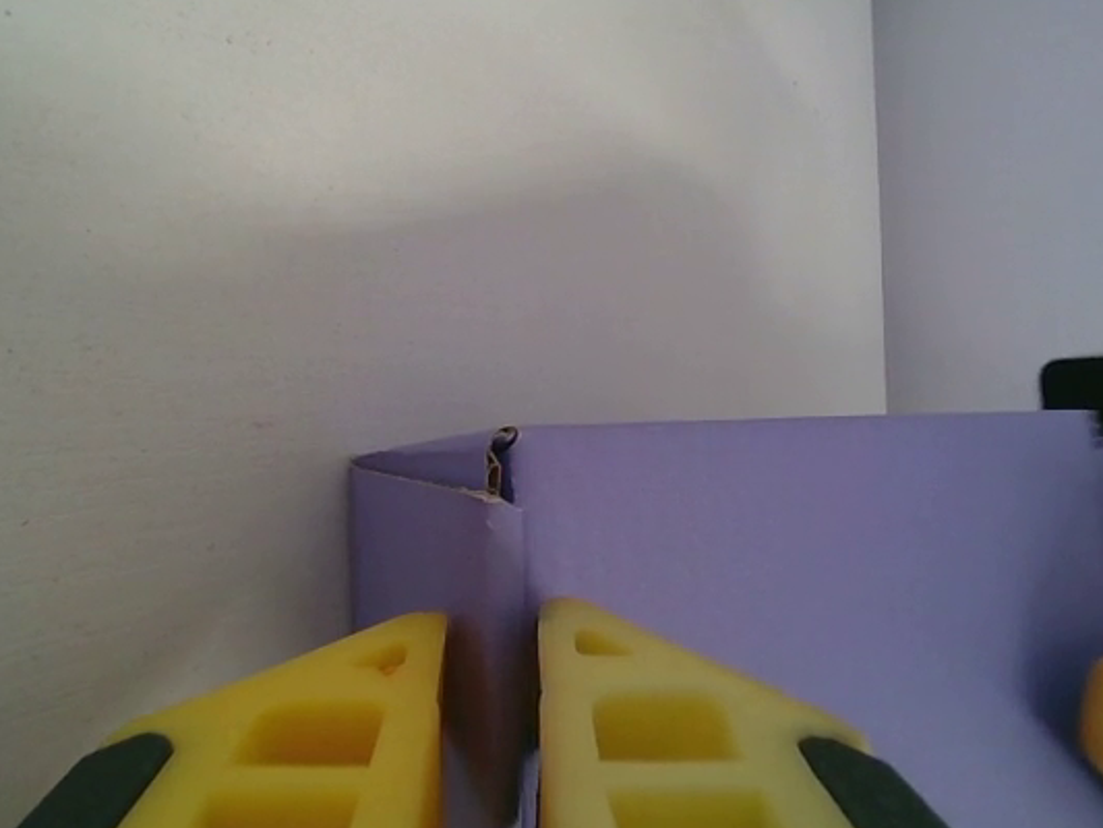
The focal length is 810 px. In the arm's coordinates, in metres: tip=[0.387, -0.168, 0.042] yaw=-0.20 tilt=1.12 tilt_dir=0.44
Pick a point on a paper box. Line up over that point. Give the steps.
Paper box: pixel (754, 557)
Where the gripper would land: (294, 619)
Offset right in the picture ≈ 0.030 m
Offset up in the picture ≈ 0.008 m
Picture right, in the arm's axes = (cos(yaw), sin(yaw)) = (cos(-0.20), sin(-0.20)) = (0.980, -0.199)
Picture up, in the arm's axes = (-sin(yaw), cos(yaw)) = (0.199, 0.980)
Move = offset right * picture right + offset up * picture up = 0.030 * (0.980, -0.199) + 0.008 * (0.199, 0.980) = (0.031, 0.002) m
New position = tip + move = (0.387, -0.168) + (0.031, 0.002) = (0.418, -0.166) m
Length of the move = sqrt(0.031^2 + 0.002^2) = 0.031 m
Lined up to begin with (within 0.02 m)? 0.031 >= 0.02, so no
